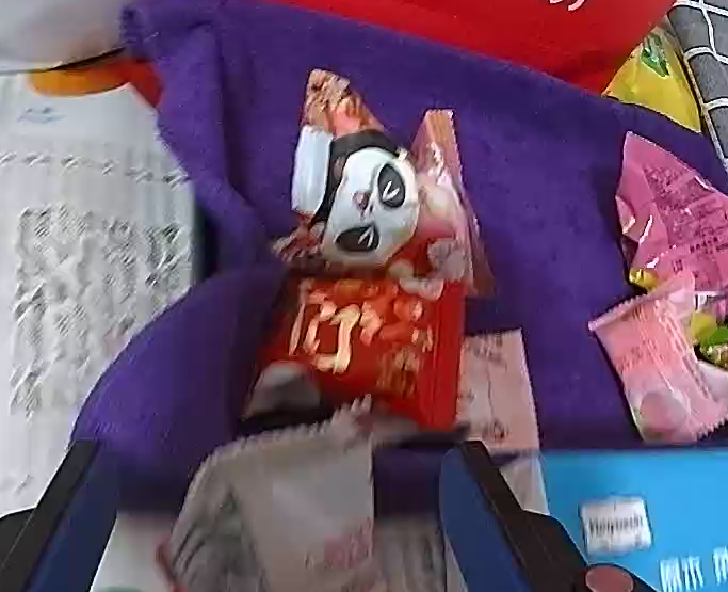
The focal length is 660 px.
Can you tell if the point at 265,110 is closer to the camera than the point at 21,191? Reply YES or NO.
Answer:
NO.
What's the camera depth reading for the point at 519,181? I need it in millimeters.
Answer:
324 millimetres.
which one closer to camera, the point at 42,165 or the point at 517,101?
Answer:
The point at 42,165.
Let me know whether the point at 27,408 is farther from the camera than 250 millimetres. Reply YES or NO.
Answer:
NO.
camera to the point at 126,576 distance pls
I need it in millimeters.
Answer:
166 millimetres.
